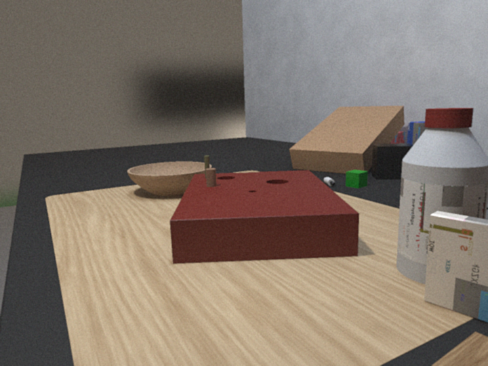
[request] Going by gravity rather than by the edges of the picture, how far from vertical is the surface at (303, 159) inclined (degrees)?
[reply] 19
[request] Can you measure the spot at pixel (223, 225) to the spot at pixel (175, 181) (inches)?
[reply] 9
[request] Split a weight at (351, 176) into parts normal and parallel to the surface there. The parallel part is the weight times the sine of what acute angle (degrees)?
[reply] 89
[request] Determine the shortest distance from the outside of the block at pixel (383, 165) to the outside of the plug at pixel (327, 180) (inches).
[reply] 3
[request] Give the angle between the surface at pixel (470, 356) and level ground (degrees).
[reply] 0
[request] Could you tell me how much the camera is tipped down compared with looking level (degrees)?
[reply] 12
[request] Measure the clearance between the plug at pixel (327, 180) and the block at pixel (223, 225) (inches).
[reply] 3
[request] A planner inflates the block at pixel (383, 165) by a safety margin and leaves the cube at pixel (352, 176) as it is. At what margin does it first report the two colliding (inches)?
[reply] 2
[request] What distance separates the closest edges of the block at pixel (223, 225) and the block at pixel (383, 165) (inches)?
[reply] 7
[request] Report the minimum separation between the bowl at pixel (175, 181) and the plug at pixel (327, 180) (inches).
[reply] 7
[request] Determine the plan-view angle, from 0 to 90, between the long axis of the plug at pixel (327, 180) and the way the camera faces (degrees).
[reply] 7
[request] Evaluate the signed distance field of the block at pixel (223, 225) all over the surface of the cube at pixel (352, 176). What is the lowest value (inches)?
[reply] 4
